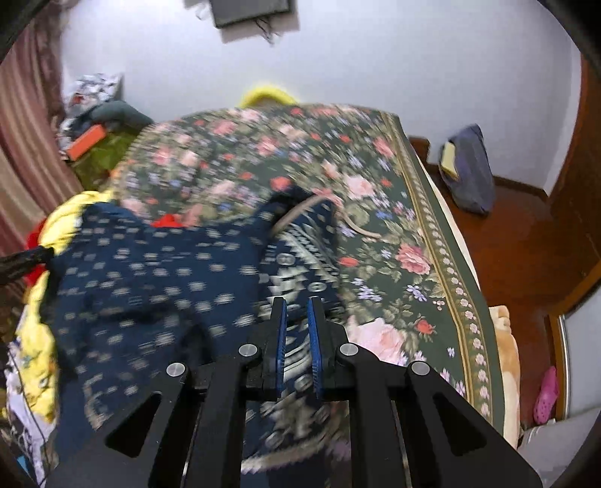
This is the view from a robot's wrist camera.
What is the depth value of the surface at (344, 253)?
Somewhere near 11.8 inches.
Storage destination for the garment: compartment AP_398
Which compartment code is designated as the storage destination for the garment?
AP_398
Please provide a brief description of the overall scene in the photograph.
The photograph shows a room with pale walls and a reddish-brown floor, largely occupied by a bed with a green floral cover. Dark blue and yellow fabrics lie on the bed, and a black gripper with blue inner edges extends into the foreground. A striped curtain hangs at the left, and a grey bag rests on the floor near the wall at the right.
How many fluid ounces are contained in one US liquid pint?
16 US fluid ounces
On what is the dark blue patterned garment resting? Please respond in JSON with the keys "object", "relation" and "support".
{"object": "dark blue patterned garment", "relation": "on", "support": "bed with a green floral cover"}
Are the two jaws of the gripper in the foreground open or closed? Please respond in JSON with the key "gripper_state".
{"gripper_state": "open"}
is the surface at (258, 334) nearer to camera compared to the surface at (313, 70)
yes
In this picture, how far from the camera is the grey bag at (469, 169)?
That's 35.4 inches.
